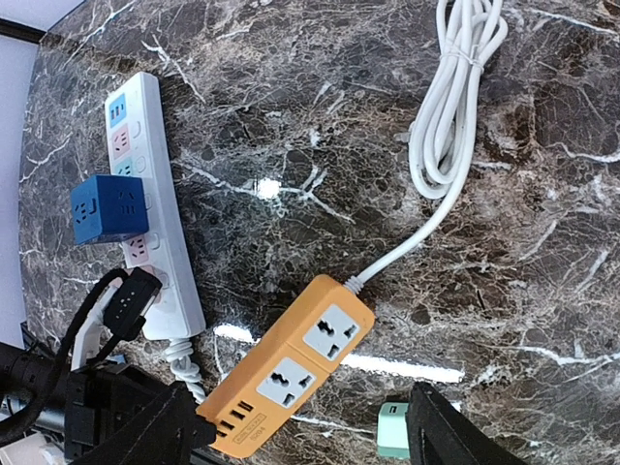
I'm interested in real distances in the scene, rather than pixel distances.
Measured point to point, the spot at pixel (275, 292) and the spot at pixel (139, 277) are 0.125 m apart.
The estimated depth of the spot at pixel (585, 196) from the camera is 0.186 m.
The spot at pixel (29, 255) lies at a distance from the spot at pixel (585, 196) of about 0.869 m.
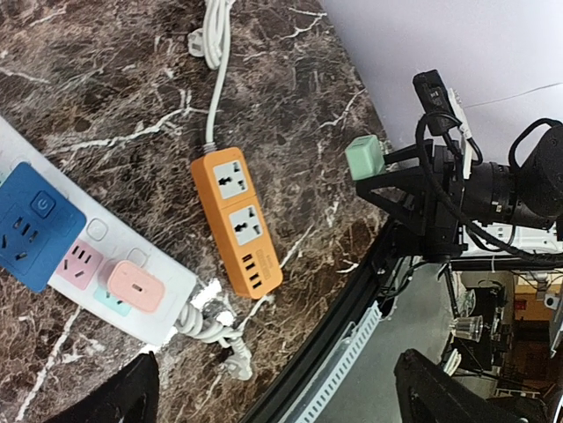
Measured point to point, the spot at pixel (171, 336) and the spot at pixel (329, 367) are 0.262 m apart.
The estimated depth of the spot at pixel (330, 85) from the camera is 0.483 m.
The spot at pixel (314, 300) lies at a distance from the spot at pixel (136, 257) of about 0.260 m.
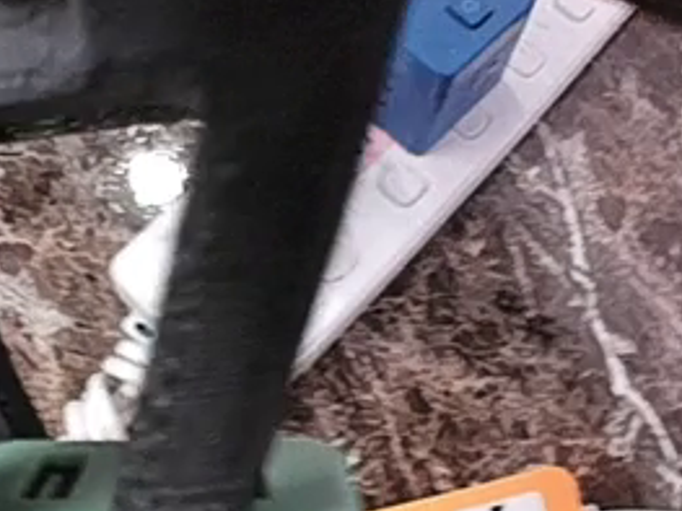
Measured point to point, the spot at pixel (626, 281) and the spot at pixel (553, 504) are 0.112 m apart.
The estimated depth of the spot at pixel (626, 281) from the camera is 0.373 m.
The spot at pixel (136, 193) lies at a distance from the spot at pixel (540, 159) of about 0.177 m.
